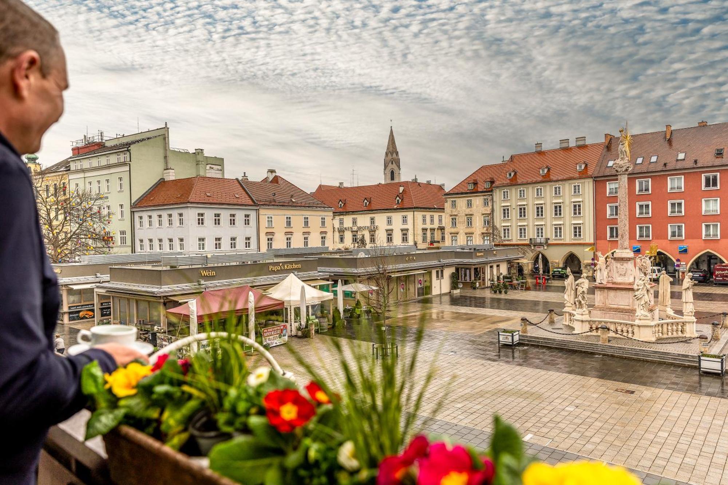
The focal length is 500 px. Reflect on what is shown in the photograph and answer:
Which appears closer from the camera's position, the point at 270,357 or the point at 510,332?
the point at 270,357

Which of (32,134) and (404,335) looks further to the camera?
(404,335)

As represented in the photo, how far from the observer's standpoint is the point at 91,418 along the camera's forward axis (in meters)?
1.87

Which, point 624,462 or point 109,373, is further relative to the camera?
point 624,462

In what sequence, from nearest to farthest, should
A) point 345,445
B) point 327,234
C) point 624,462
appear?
point 345,445
point 624,462
point 327,234

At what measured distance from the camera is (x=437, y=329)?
24047 millimetres

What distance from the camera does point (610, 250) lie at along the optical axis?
4625cm

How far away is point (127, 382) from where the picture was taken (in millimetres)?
1946

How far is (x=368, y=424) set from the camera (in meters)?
1.52

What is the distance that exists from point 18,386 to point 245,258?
27.7 m

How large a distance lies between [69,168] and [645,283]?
48441 mm

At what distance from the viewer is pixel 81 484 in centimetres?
206

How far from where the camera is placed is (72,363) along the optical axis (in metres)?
1.70

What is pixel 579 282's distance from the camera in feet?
73.6

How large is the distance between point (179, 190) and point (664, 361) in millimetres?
35453

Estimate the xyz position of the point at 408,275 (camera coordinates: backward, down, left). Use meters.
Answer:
(-34.53, 2.34, -3.08)

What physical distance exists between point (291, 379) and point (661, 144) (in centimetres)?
5367

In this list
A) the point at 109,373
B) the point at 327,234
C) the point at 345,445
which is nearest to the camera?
the point at 345,445

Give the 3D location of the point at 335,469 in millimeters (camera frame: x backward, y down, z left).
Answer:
(-1390, 639, 80)

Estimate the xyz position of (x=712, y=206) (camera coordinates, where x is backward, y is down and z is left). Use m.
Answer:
(-42.00, -3.03, -29.57)

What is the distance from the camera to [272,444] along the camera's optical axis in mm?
1505

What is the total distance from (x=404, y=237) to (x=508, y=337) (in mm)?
42779

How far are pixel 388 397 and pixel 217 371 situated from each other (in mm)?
840
